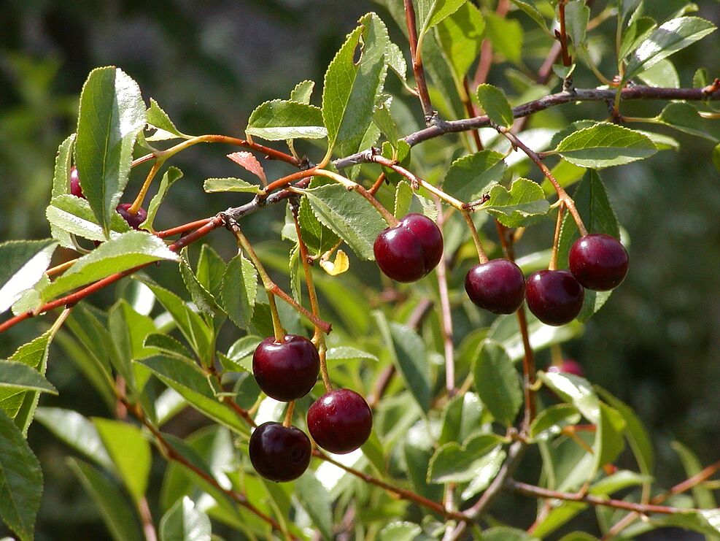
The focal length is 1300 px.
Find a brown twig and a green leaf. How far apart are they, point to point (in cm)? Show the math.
Brown twig: at (590, 499), depth: about 44.3 cm
Green leaf: at (107, 138), depth: about 32.9 cm
Offset in the image plane: about 18.1 cm
Depth offset = 44.3 - 32.9 = 11.4 cm
Distance = sqrt(offset in the image plane^2 + depth offset^2) = sqrt(18.1^2 + 11.4^2) = 21.4 cm
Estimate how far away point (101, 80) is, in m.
0.330
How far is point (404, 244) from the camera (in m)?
0.306
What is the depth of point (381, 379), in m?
0.557
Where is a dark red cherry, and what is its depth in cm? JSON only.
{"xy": [409, 248], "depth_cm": 30.6}
